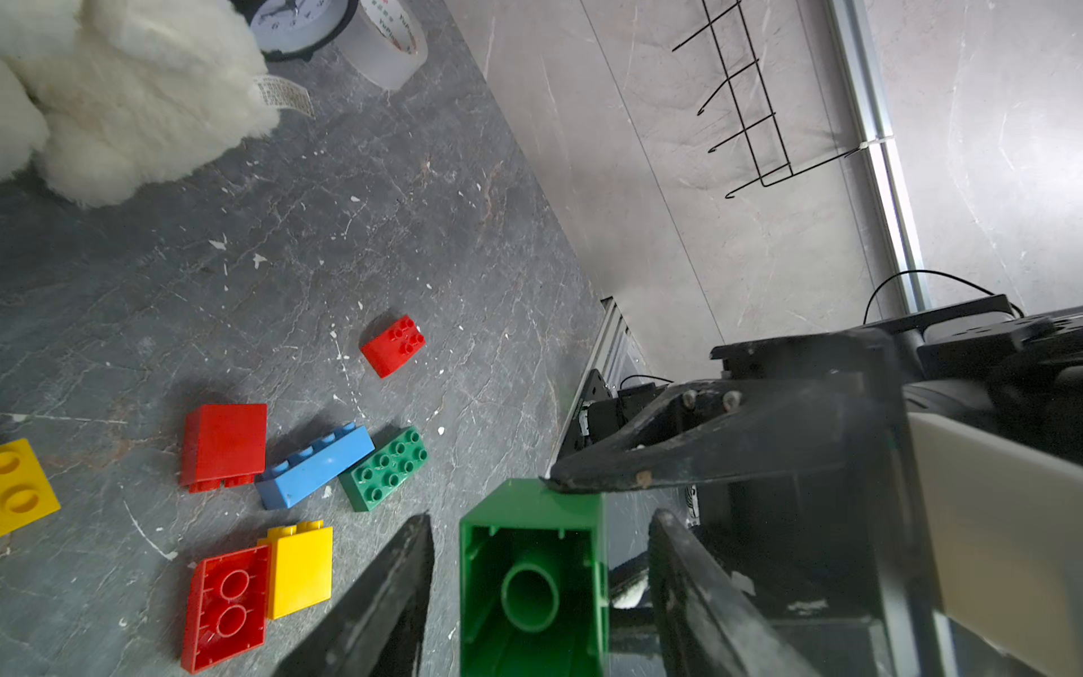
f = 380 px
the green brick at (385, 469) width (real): 33 mm.
